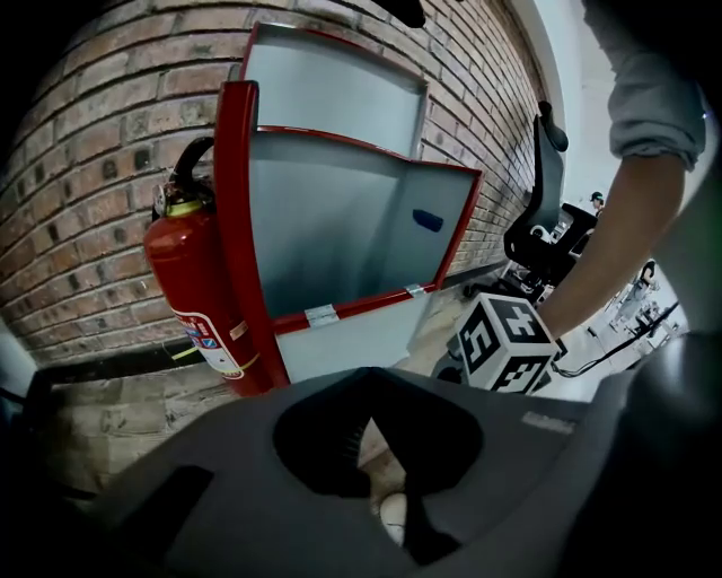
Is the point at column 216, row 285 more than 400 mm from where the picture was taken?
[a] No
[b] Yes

a

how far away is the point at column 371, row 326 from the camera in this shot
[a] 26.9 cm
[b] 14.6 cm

a

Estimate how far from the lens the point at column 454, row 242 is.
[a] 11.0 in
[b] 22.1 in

a

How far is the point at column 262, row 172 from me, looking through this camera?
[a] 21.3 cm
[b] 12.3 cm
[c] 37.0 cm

a

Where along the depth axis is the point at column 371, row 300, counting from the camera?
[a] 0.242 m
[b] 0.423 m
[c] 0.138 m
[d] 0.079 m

a

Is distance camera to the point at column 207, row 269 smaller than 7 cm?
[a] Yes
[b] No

b

